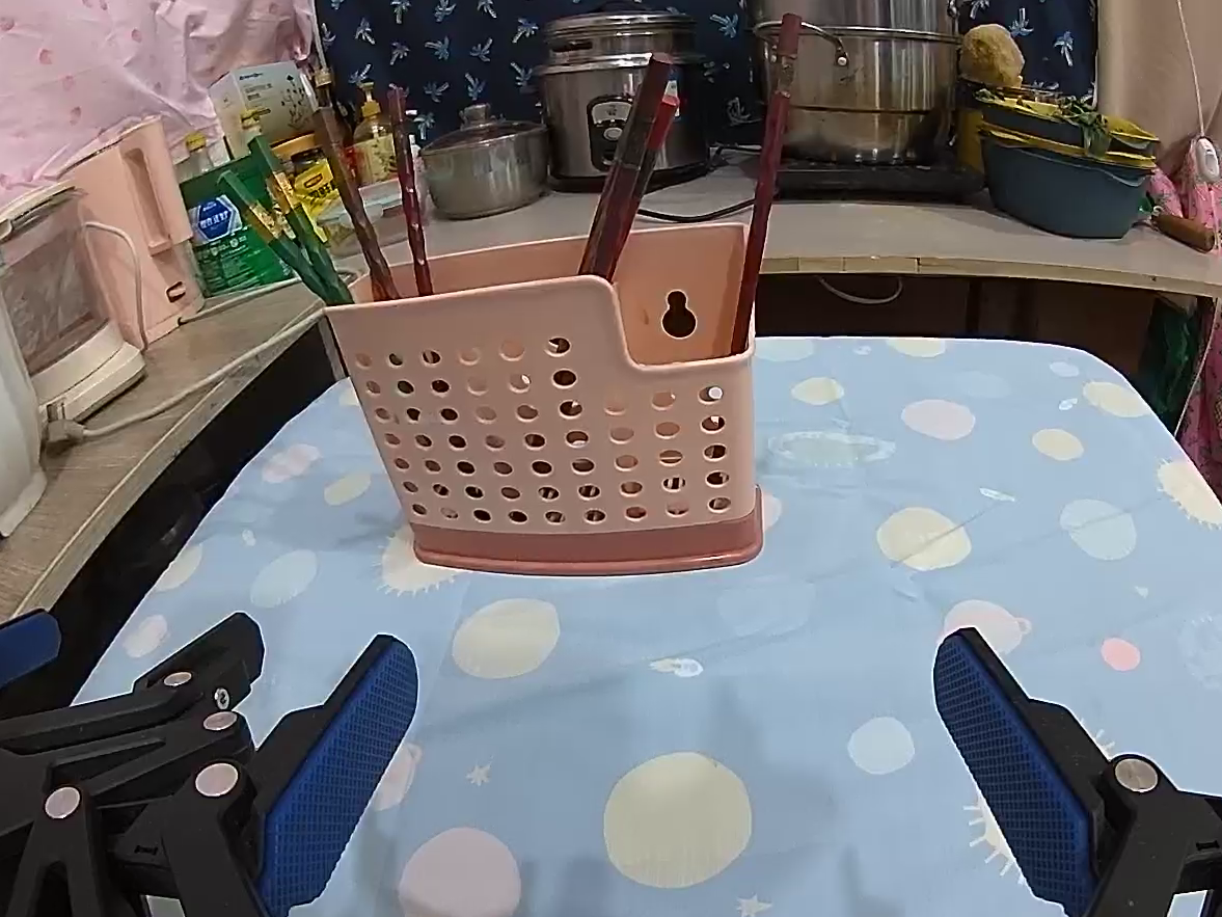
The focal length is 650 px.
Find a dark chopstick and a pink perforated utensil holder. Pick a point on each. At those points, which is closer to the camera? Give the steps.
Dark chopstick: pixel (779, 105), depth ≈ 23.0 cm
Pink perforated utensil holder: pixel (560, 424), depth ≈ 26.3 cm
Comparison: 23.0 < 26.3
Closer: dark chopstick
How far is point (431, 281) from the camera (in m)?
0.29
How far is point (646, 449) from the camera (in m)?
0.27
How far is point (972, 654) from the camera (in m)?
0.10
